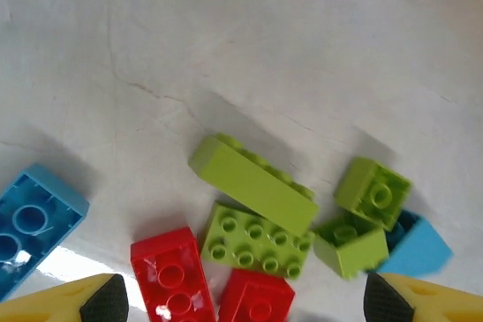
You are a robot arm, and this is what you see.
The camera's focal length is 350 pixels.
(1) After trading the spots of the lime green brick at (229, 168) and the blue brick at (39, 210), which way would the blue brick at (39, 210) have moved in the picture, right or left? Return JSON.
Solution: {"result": "right"}
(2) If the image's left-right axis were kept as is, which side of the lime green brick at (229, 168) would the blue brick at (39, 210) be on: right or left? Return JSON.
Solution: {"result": "left"}
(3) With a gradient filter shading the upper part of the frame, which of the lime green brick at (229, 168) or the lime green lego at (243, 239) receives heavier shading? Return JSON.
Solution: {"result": "the lime green brick"}
